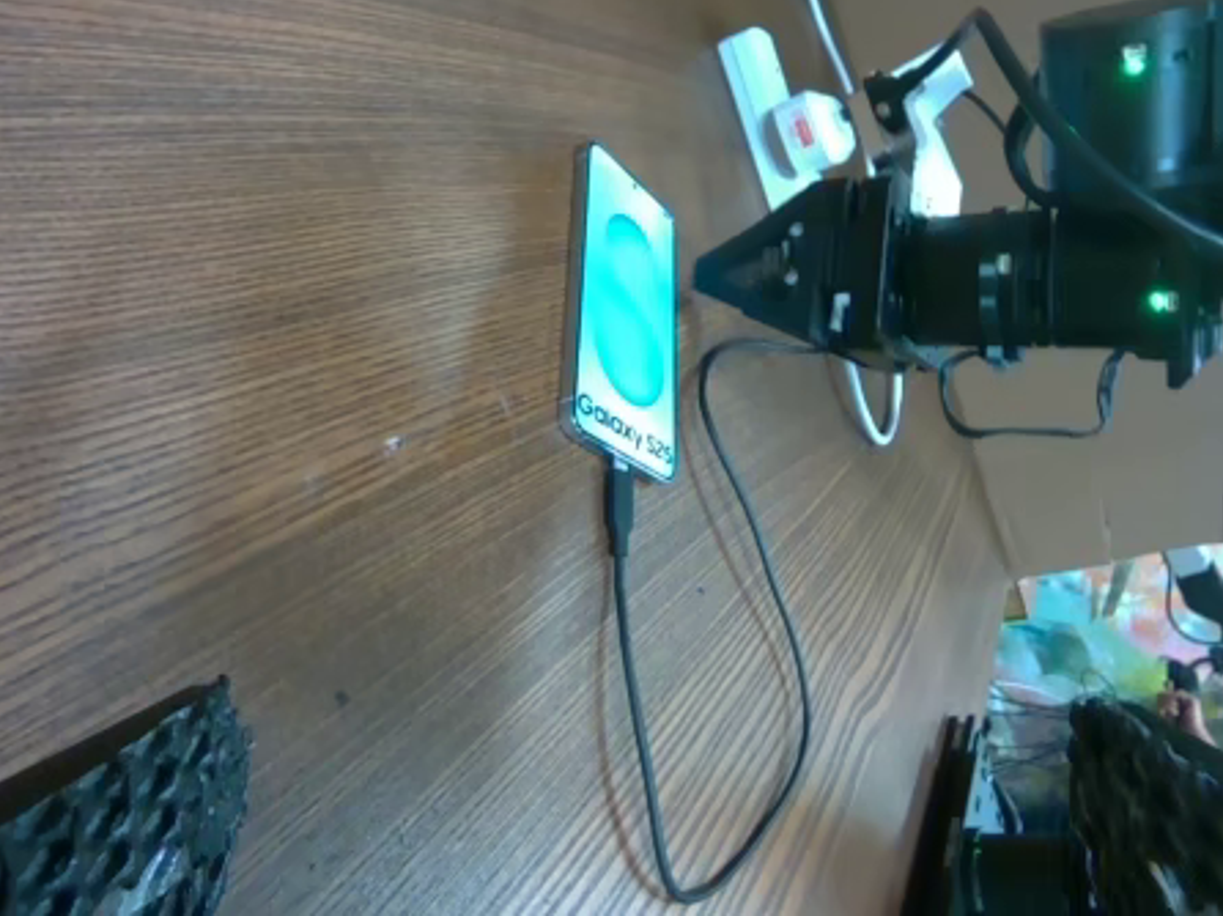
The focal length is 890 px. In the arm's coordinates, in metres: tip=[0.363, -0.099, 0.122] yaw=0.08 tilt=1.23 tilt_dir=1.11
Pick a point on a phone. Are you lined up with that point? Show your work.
Phone: pixel (623, 344)
Spot straight below the gripper: (45, 795)
Offset right in the image ≈ 0.167 m
Offset up in the image ≈ 0.189 m
Image right, in the arm's axes = (cos(yaw), sin(yaw)) = (cos(0.08), sin(0.08)) = (0.997, 0.080)
Image up, in the arm's axes = (-sin(yaw), cos(yaw)) = (-0.080, 0.997)
Move = offset right × image right + offset up × image up = 0.167 × (0.997, 0.080) + 0.189 × (-0.080, 0.997) = (0.151, 0.202) m
Target = tip + move = (0.363, -0.099) + (0.151, 0.202) = (0.514, 0.103) m
Distance to move = √(0.151² + 0.202²) = 0.252 m
Lined up (within 0.02 m)? 0.252 ≥ 0.02, so no
